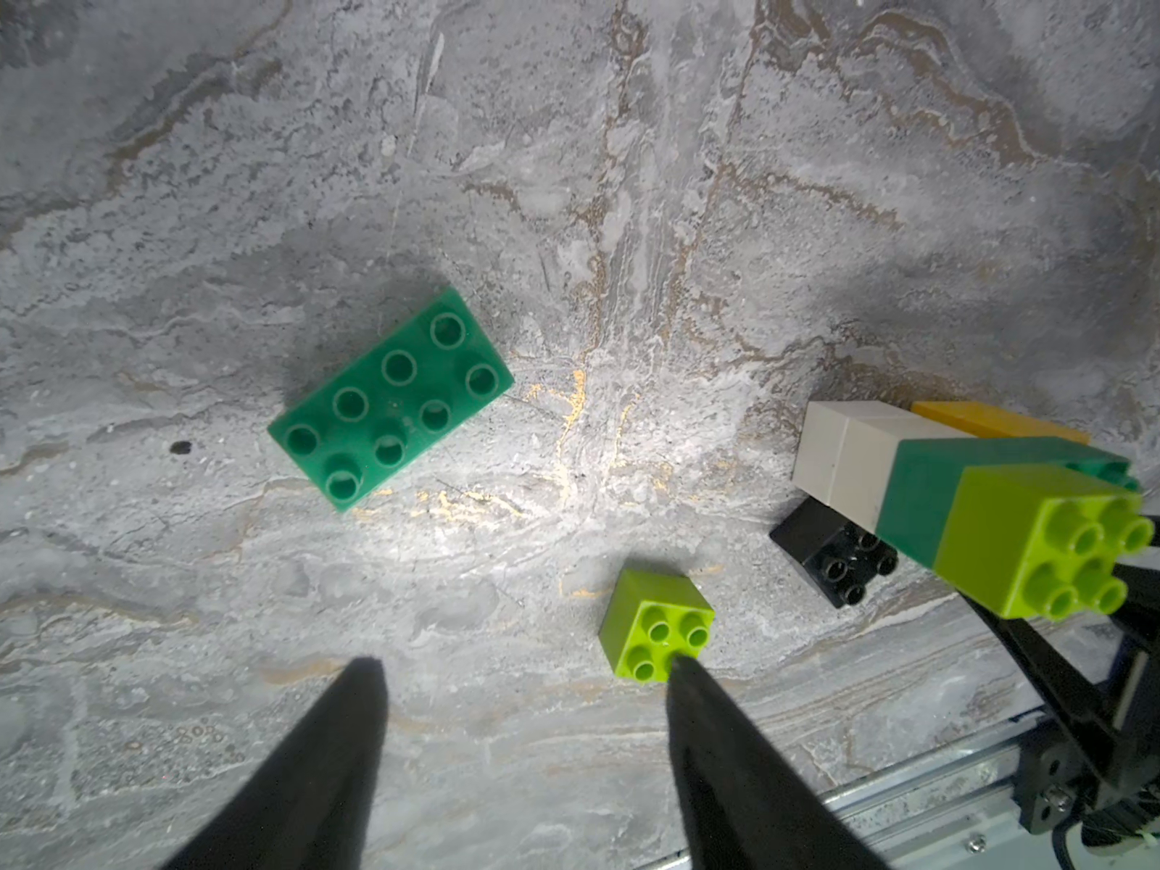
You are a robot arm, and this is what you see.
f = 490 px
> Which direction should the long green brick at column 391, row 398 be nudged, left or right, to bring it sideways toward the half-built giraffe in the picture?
Right.
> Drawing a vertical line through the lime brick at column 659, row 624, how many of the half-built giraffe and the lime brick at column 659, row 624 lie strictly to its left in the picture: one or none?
None.
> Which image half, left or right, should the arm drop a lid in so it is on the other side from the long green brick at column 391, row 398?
Right.
